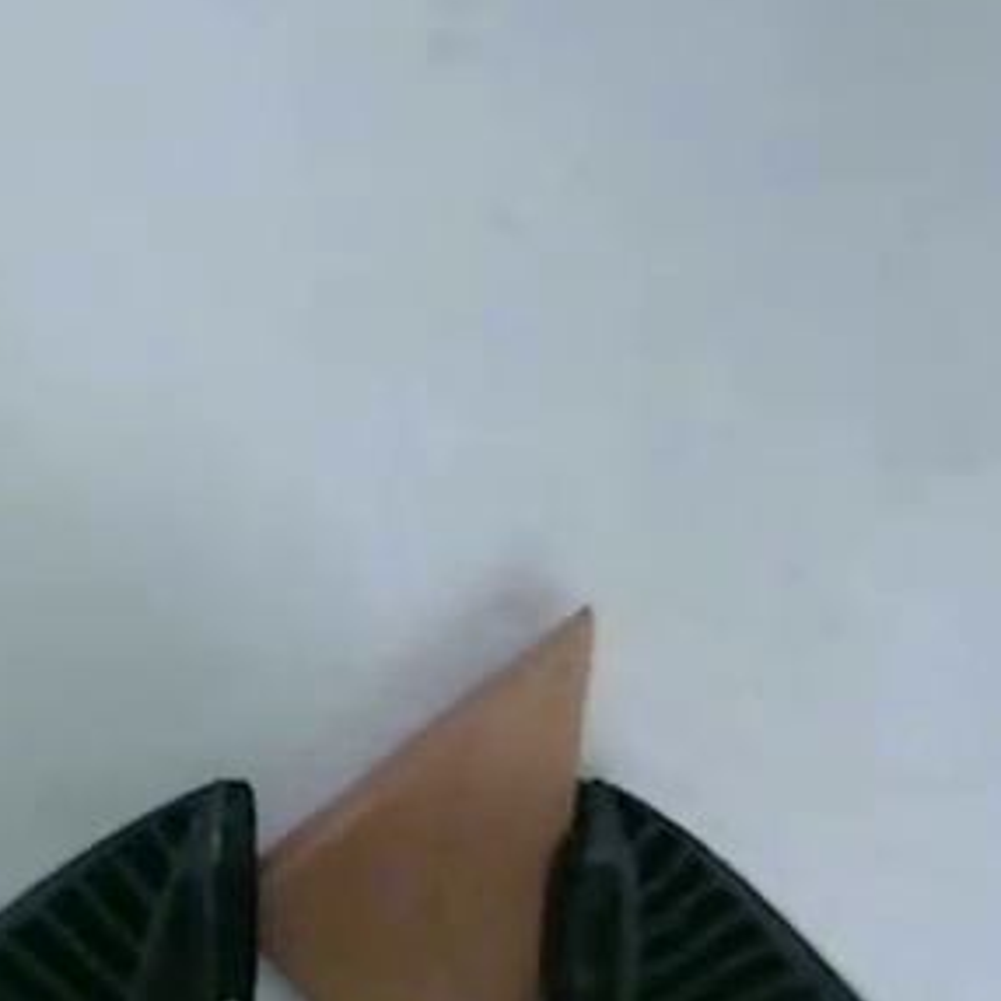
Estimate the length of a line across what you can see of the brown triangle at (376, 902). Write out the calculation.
Physical size ≈ 2.1 cm
Opposite edges: (264, 889), (539, 922)
Size in pixels = √((539 - 264)² + (922 - 889)²) = 277 px
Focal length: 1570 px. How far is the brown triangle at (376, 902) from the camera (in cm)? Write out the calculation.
Distance = focal length · physical size / size in pixels = 1570 · 2.1 / 277 = 11.9 cm
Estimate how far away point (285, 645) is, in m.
0.119
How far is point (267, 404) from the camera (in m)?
0.114
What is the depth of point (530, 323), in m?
0.113
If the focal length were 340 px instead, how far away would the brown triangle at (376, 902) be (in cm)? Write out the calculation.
Distance = focal length · physical size / size in pixels = 340 · 2.1 / 277 = 2.6 cm
